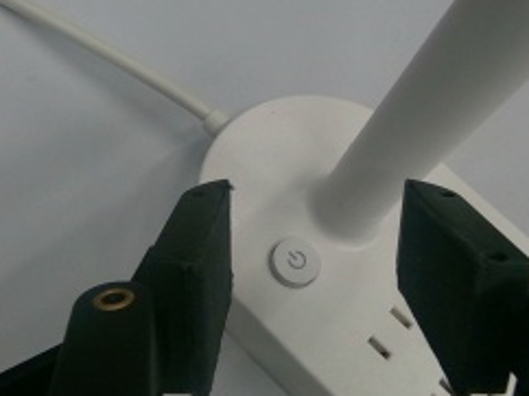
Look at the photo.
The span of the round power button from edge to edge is 1.5 centimeters.
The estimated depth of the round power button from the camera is 14.9 centimeters.
